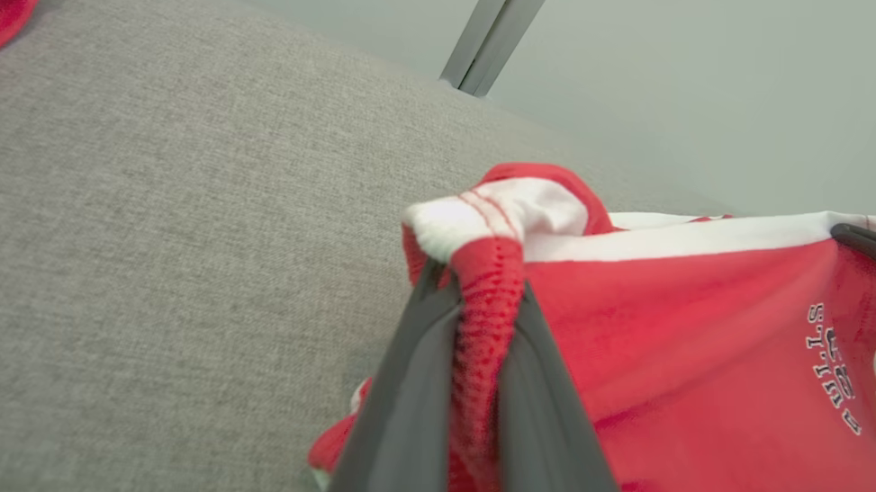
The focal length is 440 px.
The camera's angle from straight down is 47°.
